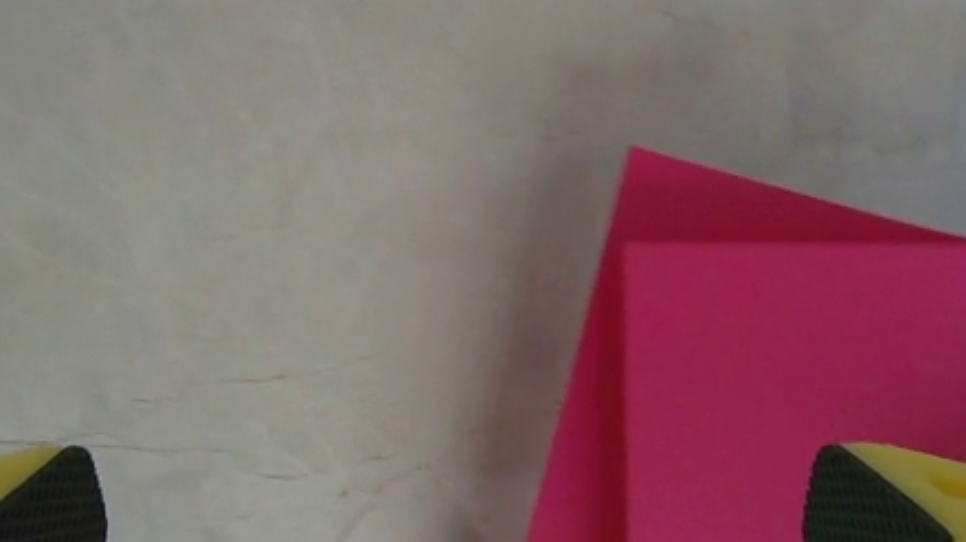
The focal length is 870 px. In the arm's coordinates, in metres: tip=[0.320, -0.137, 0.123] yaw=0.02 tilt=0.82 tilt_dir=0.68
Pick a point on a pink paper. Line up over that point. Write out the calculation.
Pink paper: at (771, 352)
Where the gripper would land: (112, 343)
Offset right in the image ≈ 0.123 m
Offset up in the image ≈ -0.008 m
Image right, in the arm's axes = (cos(yaw), sin(yaw)) = (cos(0.02), sin(0.02)) = (1.000, 0.020)
Image up, in the arm's axes = (-sin(yaw), cos(yaw)) = (-0.020, 1.000)
Move = offset right × image right + offset up × image up = 0.123 × (1.000, 0.020) + (-0.008) × (-0.020, 1.000) = (0.123, -0.006) m
Goal = tip + move = (0.320, -0.137) + (0.123, -0.006) = (0.443, -0.143) m
Distance to move = √(0.123² + (-0.006)²) = 0.123 m
Lined up to begin with (within 0.02 m)? 0.123 ≥ 0.02, so no
